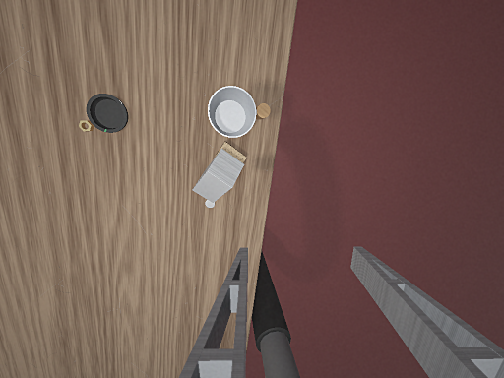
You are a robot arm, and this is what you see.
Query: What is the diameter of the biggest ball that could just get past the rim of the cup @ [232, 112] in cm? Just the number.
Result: 6
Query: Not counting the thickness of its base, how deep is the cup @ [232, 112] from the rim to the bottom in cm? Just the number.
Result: 8
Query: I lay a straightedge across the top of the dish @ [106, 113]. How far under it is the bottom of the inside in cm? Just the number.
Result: 1
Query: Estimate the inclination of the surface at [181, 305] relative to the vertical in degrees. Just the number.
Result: 90
